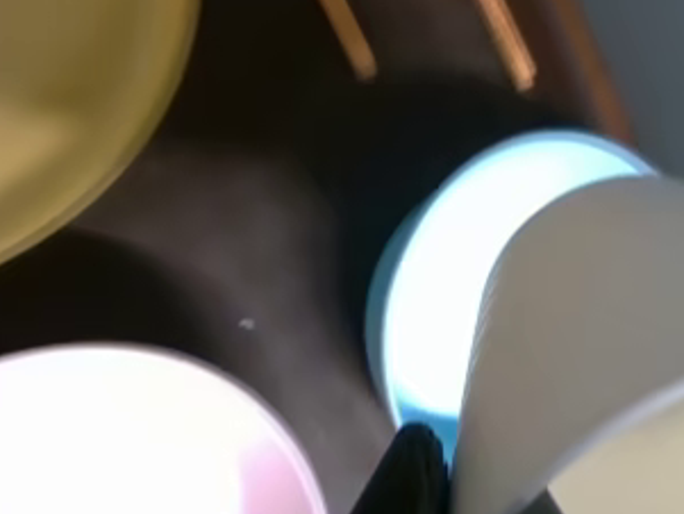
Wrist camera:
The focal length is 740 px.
- What's farther from the viewpoint: the spot at (432, 42) or the spot at (376, 340)?
Options: the spot at (432, 42) | the spot at (376, 340)
- the spot at (432, 42)
- From the camera, how far is the spot at (382, 221)?
Options: 0.066 metres | 0.129 metres | 0.253 metres
- 0.253 metres
- For this image, determine the depth of the spot at (448, 169).
Options: 0.945 metres | 0.260 metres | 0.496 metres
- 0.260 metres
- Work out how far the spot at (364, 196) is from the camera's viewpoint.
Options: 0.989 metres | 0.250 metres | 0.497 metres
- 0.250 metres
